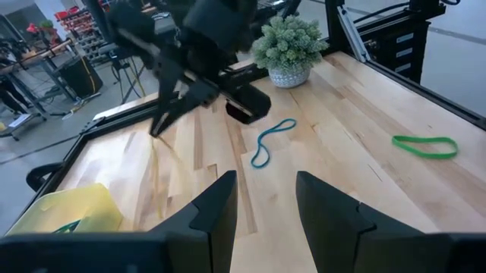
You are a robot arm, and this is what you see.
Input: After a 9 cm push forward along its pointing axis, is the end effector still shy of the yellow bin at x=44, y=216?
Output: Yes
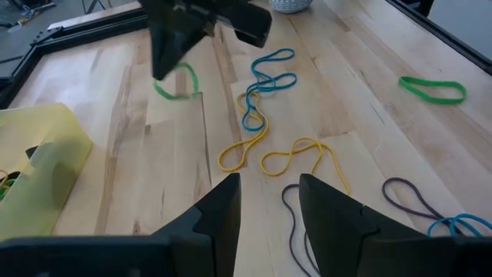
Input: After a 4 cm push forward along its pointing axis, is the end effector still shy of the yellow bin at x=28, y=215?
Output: Yes
